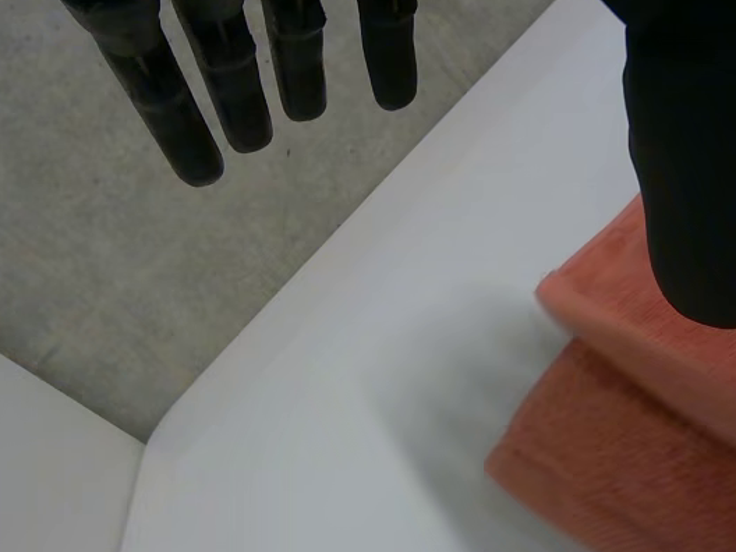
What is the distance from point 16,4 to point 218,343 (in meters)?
0.39

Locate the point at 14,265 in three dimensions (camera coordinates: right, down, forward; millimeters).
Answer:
(-361, -11, 574)

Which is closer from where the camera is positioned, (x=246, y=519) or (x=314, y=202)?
(x=246, y=519)

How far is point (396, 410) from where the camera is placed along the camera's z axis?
0.29 meters

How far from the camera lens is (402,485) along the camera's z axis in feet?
0.82

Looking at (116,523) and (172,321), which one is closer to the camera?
(116,523)

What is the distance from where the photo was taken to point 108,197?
0.58 meters

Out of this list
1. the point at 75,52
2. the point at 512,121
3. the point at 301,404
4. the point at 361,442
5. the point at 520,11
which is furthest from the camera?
the point at 520,11

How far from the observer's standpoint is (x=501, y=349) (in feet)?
0.87

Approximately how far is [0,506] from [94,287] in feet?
0.77

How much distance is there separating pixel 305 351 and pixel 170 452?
199 millimetres

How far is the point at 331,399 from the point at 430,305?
8.9 cm

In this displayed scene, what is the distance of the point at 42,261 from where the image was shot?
580 millimetres

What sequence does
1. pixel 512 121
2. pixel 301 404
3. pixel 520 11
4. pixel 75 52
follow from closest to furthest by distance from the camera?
pixel 301 404 → pixel 512 121 → pixel 75 52 → pixel 520 11

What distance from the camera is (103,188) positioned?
578mm

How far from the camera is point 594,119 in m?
0.35

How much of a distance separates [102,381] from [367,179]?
376 millimetres

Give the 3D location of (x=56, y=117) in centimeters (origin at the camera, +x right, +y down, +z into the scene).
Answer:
(-30.7, -15.7, 55.2)

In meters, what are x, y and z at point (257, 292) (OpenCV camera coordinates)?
(-0.128, 0.019, 0.643)

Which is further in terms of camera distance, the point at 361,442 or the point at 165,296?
the point at 165,296

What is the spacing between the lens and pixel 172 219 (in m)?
0.60

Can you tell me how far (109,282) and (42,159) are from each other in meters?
0.14

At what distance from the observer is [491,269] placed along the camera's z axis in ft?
1.05
